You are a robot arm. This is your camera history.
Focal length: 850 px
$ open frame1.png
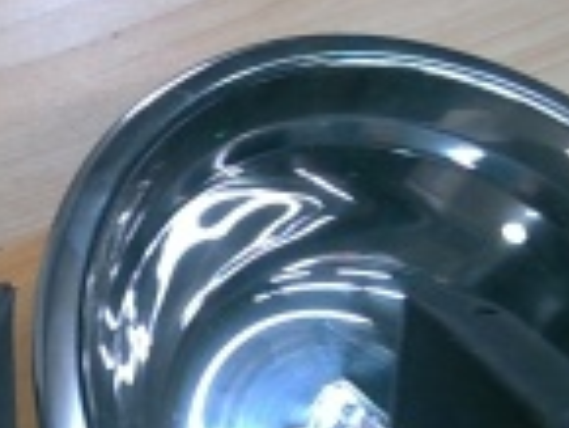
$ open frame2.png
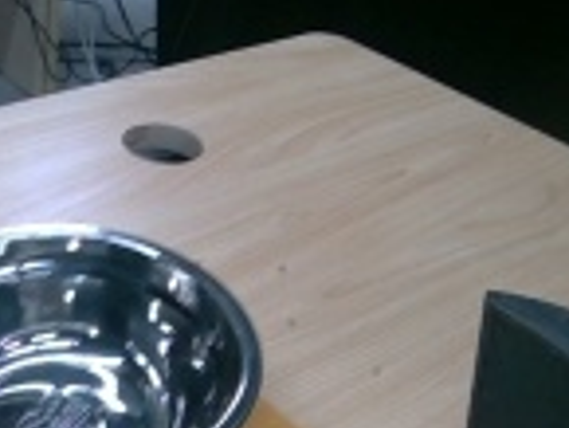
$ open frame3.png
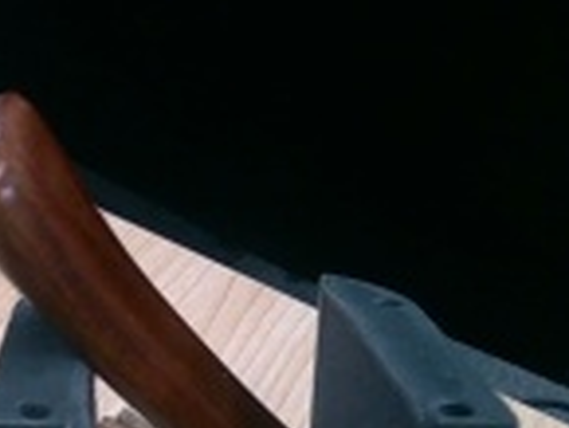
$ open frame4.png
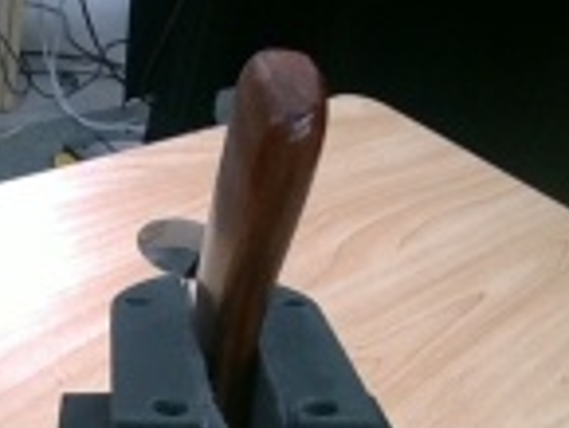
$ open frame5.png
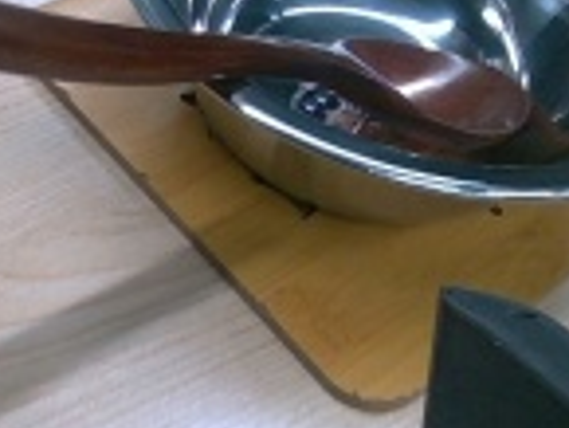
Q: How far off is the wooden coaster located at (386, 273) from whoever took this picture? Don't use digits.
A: eight inches
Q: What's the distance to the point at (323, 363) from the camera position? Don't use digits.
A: seven inches
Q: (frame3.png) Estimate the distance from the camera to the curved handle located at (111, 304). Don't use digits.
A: three inches
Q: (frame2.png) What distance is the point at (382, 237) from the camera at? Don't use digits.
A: nineteen inches
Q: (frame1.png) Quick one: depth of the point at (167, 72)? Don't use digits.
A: eight inches
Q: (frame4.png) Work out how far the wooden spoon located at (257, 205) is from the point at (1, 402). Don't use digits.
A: nine inches
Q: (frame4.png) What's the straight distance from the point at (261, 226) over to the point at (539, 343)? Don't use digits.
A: fourteen inches
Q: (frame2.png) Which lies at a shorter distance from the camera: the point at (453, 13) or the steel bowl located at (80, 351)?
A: the steel bowl located at (80, 351)
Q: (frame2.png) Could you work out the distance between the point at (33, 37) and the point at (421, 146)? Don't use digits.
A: fifty-two inches
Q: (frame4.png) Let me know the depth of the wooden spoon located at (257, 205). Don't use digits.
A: three inches
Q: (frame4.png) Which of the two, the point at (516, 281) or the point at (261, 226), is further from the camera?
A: the point at (516, 281)
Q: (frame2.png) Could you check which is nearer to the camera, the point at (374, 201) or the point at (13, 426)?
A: the point at (13, 426)
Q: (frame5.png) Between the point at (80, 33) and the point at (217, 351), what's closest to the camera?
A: the point at (80, 33)
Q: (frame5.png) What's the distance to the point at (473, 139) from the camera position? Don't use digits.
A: eight inches
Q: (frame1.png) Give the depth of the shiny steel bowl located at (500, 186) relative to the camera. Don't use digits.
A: seven inches
